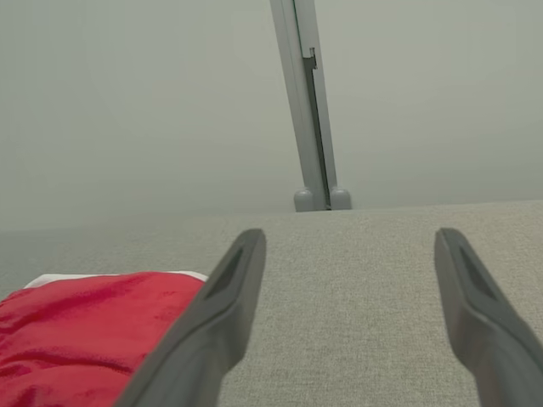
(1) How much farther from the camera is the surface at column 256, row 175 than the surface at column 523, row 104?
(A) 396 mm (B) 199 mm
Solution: B
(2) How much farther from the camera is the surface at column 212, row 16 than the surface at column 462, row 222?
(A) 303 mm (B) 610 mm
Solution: A
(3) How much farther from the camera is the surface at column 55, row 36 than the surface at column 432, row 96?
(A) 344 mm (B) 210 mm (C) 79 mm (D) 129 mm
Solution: D
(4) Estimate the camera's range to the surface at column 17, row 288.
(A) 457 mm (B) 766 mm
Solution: A
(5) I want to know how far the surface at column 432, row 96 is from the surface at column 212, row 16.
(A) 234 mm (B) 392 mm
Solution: B
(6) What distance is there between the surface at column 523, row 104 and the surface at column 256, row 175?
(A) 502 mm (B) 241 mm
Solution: A
